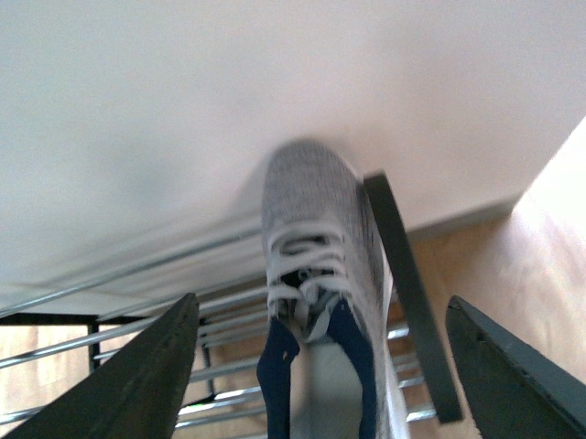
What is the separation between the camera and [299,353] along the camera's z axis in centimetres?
21.0

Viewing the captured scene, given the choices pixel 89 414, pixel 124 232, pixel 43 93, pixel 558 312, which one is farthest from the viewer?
pixel 558 312

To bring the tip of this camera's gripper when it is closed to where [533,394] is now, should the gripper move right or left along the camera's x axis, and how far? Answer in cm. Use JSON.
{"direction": "right", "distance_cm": 3.8}

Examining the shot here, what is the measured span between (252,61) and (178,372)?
185 mm

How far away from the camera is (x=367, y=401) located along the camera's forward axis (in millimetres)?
190

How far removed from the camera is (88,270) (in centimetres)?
44.2

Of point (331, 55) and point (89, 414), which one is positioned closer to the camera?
point (89, 414)

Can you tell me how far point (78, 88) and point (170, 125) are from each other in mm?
58

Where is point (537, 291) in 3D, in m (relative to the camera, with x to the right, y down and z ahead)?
(0.417, 0.115, 0.618)

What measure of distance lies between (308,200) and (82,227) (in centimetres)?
23.1

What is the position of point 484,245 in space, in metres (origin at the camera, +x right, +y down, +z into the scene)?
(0.351, 0.040, 0.664)

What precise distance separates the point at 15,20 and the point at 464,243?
0.689m

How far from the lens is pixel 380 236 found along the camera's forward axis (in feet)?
0.813

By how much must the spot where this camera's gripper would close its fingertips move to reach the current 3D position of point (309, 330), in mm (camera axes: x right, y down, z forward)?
(2, 40, 111)

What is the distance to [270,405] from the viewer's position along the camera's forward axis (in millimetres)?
198

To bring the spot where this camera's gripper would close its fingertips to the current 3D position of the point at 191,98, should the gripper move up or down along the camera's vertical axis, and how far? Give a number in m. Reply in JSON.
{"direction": "up", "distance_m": 0.102}

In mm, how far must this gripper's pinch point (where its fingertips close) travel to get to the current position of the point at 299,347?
119

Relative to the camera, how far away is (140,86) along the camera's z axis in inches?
8.37

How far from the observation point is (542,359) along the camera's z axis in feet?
0.244

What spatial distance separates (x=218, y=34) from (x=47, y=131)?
12.7 centimetres

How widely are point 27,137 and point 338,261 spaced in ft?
0.690

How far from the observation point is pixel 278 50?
21.3 centimetres

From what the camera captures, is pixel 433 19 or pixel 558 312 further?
pixel 558 312

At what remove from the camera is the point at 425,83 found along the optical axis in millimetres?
267

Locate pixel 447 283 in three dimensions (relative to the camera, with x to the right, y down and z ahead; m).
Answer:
(0.281, 0.108, 0.662)

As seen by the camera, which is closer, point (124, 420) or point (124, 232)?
point (124, 420)

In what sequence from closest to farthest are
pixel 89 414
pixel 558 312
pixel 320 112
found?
pixel 89 414, pixel 320 112, pixel 558 312
